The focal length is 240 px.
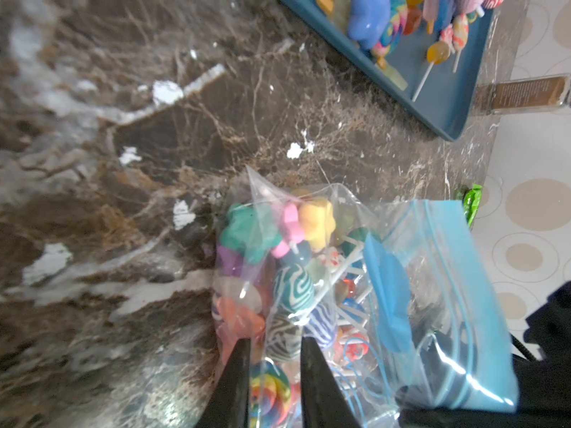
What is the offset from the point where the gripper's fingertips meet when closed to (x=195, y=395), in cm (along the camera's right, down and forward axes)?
(-3.8, 2.9, 1.5)

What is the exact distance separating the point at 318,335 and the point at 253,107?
0.303 feet

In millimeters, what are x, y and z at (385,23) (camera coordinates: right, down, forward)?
(48, -85, 117)

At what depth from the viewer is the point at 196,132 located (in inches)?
3.39

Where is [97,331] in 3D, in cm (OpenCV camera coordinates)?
(-6.3, 3.6, 7.6)

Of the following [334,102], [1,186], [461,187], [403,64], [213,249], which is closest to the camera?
[1,186]

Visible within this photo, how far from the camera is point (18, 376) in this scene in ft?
0.211

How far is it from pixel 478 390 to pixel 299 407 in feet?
0.220

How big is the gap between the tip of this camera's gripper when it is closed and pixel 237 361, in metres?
0.021

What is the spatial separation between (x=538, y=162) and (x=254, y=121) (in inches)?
27.54

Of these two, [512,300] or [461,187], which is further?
[512,300]

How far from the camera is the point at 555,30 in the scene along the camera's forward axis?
1.667ft

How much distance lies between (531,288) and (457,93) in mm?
534

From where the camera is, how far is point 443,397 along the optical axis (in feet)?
0.319

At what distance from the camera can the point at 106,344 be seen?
7.9cm

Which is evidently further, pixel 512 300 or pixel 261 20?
pixel 512 300

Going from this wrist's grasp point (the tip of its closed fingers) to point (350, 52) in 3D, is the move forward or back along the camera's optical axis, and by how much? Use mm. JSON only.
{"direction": "forward", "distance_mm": 22}

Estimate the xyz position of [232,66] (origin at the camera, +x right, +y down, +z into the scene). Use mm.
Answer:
(-21, -53, 90)

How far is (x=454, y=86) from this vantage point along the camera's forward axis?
0.847ft

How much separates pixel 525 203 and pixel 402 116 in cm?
55.9

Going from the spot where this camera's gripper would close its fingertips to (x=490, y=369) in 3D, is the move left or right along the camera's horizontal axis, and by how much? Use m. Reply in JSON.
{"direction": "right", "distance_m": 0.081}

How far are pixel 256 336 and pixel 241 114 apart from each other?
0.082 metres

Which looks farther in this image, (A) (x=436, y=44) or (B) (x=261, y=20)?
(A) (x=436, y=44)

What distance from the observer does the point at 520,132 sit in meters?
0.543

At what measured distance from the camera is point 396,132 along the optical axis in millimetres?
199

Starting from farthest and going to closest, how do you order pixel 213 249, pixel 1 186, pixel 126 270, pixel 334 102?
1. pixel 334 102
2. pixel 213 249
3. pixel 126 270
4. pixel 1 186

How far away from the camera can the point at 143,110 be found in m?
0.073
